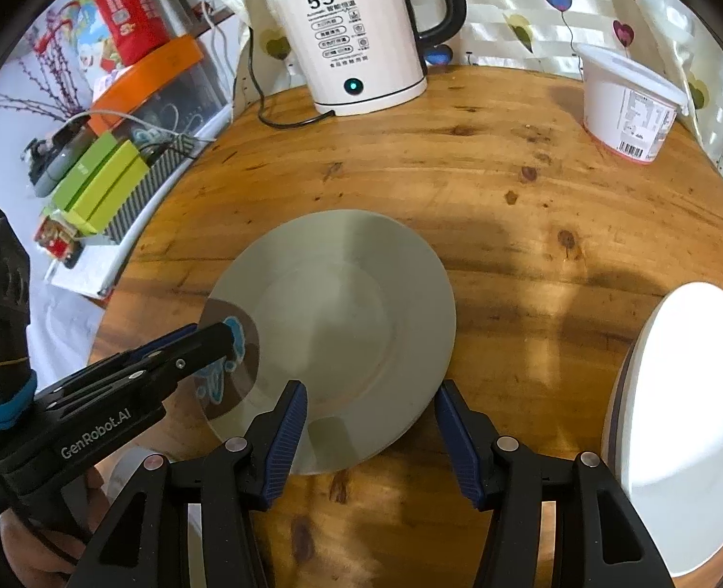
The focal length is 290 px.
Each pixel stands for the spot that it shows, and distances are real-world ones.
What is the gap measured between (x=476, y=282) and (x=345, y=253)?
75 mm

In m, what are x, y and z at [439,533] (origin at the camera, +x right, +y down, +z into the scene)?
(0.034, 0.105, 0.094)

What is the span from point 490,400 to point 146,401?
14.2 centimetres

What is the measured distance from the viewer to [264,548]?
105 mm

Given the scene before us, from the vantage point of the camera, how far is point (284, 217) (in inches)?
8.61

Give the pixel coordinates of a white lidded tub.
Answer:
(627, 111)

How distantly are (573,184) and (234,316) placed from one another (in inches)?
9.97

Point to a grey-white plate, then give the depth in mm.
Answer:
(340, 330), 147 mm

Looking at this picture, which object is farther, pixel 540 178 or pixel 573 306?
pixel 540 178

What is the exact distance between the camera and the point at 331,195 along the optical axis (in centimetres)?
21.6

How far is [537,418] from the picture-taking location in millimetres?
107

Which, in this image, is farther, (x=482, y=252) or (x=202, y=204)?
(x=202, y=204)

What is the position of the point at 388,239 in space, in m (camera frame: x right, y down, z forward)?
(0.015, -0.029, 0.156)

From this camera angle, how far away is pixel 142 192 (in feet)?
1.145

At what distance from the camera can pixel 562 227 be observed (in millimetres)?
150

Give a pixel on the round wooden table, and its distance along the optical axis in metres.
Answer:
(512, 225), 0.161 metres

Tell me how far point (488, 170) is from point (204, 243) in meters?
0.245

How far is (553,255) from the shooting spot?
0.470 ft

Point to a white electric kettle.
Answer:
(360, 44)

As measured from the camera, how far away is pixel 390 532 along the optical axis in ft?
0.327

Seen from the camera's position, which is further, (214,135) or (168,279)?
(214,135)
